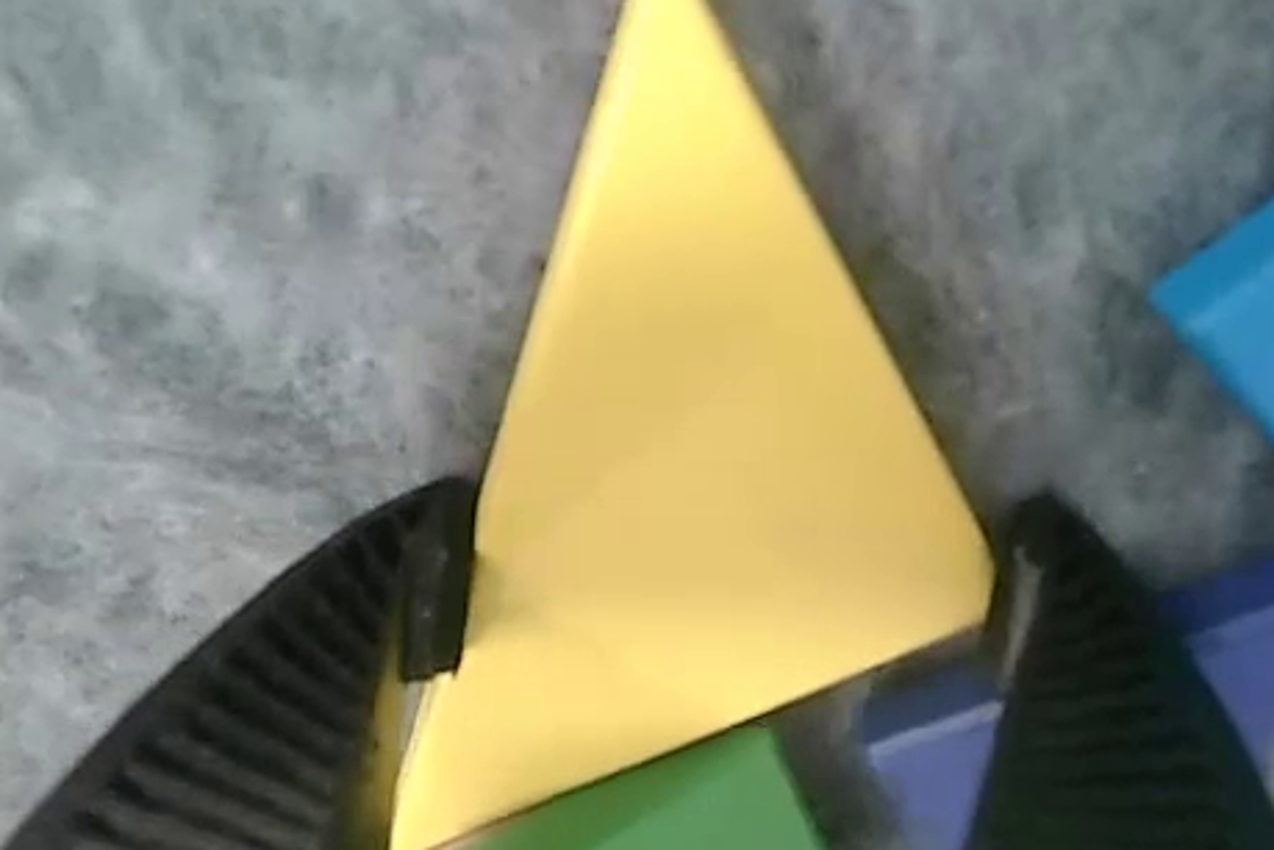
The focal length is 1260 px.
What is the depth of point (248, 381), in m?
0.11
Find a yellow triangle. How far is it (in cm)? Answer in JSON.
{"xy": [728, 523], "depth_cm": 10.8}
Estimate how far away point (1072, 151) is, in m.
0.10
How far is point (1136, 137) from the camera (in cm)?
9.9
